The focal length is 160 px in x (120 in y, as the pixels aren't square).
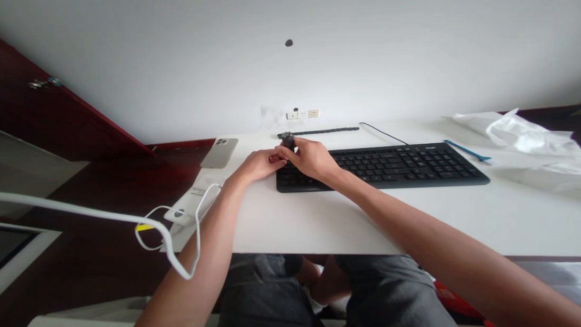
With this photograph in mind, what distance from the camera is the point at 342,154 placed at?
0.439 metres

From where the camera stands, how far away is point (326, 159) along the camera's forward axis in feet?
1.051

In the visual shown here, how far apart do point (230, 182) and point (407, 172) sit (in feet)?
1.257

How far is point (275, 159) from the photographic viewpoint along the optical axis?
1.374 ft

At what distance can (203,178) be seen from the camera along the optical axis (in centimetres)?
39.9

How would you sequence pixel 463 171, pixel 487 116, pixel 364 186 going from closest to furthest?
1. pixel 364 186
2. pixel 463 171
3. pixel 487 116

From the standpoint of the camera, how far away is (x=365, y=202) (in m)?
0.288

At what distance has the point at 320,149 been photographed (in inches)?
12.68

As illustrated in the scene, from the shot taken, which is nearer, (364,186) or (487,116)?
(364,186)

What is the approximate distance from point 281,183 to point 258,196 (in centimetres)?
6.3

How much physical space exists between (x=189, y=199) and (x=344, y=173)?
34.1cm

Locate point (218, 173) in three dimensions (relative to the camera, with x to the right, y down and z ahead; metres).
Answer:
(-0.198, 0.035, 0.434)

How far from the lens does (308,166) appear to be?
1.021 ft

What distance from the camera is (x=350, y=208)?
0.351 metres

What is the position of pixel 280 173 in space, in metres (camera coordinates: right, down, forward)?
(-0.025, 0.031, 0.404)

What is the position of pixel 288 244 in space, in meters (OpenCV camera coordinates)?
(-0.005, 0.189, 0.307)

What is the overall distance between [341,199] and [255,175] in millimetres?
193

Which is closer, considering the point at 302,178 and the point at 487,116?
the point at 302,178

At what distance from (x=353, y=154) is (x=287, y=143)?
0.201m

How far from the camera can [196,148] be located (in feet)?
5.612

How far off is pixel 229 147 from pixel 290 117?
95.4 centimetres

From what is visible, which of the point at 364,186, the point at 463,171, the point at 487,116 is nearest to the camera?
the point at 364,186
